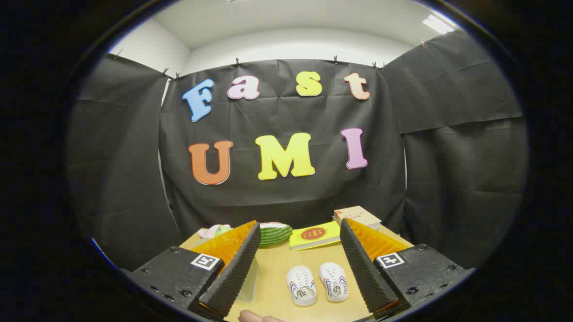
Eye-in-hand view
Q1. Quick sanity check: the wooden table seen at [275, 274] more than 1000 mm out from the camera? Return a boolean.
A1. false

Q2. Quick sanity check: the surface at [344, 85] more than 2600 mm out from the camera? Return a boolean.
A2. false

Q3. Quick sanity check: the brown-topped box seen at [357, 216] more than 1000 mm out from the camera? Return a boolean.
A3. false

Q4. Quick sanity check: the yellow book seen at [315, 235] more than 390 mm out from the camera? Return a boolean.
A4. true

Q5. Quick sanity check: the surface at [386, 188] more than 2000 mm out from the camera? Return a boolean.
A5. false

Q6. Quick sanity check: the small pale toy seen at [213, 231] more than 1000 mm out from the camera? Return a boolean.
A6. false

